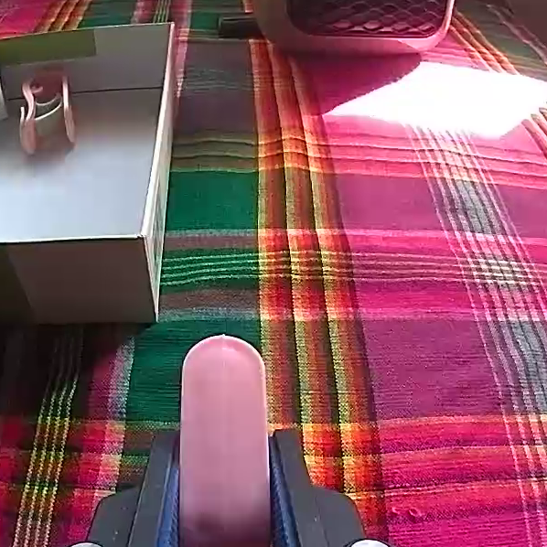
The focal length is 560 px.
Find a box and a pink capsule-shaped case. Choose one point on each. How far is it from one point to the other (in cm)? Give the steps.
Box: pixel (77, 277), depth: about 15.1 cm
Pink capsule-shaped case: pixel (222, 443), depth: about 10.8 cm
Difference across the image: about 5.2 cm
Depth difference = 15.1 - 10.8 = 4.3 cm
Distance = sqrt(difference across the image^2 + depth difference^2) = sqrt(5.2^2 + 4.3^2) = 6.7 cm
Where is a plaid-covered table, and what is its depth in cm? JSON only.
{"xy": [497, 333], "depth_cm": 16.3}
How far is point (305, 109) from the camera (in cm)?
24.9
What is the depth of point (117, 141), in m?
0.229
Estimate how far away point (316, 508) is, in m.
0.091
